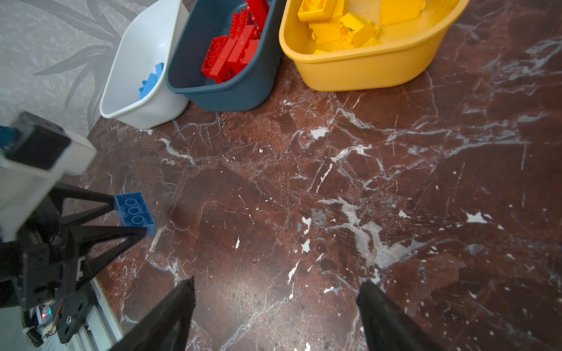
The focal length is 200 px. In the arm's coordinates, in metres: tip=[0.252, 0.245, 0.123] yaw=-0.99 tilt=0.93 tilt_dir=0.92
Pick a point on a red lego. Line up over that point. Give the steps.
Red lego: at (215, 45)
Where the gripper would land: (319, 275)
Error right in the image ~ -0.141 m
Error up in the image ~ 0.340 m
Image right, in the arm's axes = (cos(yaw), sin(yaw)) = (cos(-0.99), sin(-0.99)) = (0.549, -0.836)
Image up, in the arm's axes = (-sin(yaw), cos(yaw)) = (0.836, 0.549)
Move = error right * image right + error up * image up = -0.141 * (0.549, -0.836) + 0.340 * (0.836, 0.549) = (0.207, 0.305) m
Target = tip + move = (0.252, 0.245) + (0.207, 0.305) = (0.459, 0.550) m
Distance to move = sqrt(0.207**2 + 0.305**2) = 0.369 m
Lined up before moving (within 0.02 m)? 0.369 >= 0.02, so no
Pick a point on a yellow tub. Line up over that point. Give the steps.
Yellow tub: at (383, 65)
Where the gripper would land: (319, 275)
Error right in the image ~ 0.084 m
Error up in the image ~ 0.165 m
Image right, in the arm's axes = (cos(yaw), sin(yaw)) = (cos(-0.99), sin(-0.99)) = (0.549, -0.836)
Image up, in the arm's axes = (-sin(yaw), cos(yaw)) = (0.836, 0.549)
Move = error right * image right + error up * image up = 0.084 * (0.549, -0.836) + 0.165 * (0.836, 0.549) = (0.184, 0.020) m
Target = tip + move = (0.252, 0.245) + (0.184, 0.020) = (0.436, 0.265) m
Distance to move = sqrt(0.184**2 + 0.020**2) = 0.185 m
Lined up before moving (within 0.02 m)? 0.185 >= 0.02, so no
